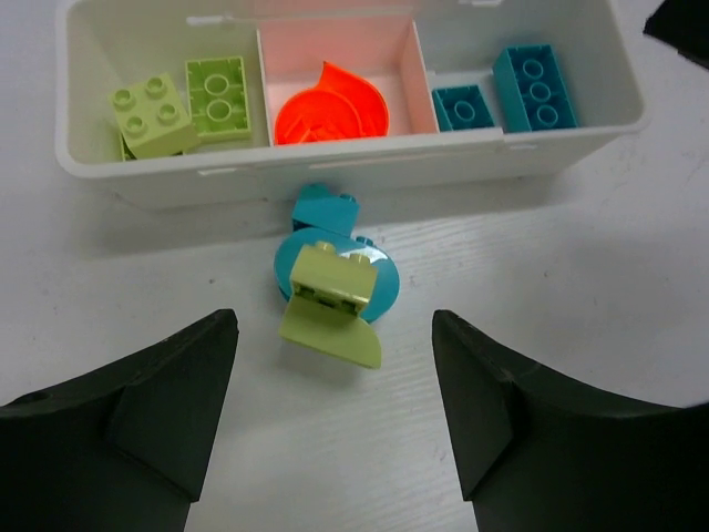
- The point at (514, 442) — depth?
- 7.9cm.
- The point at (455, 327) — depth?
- 12.5cm.
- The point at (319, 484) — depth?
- 21.8cm.
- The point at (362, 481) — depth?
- 22.1cm.
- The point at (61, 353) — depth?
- 22.0cm.
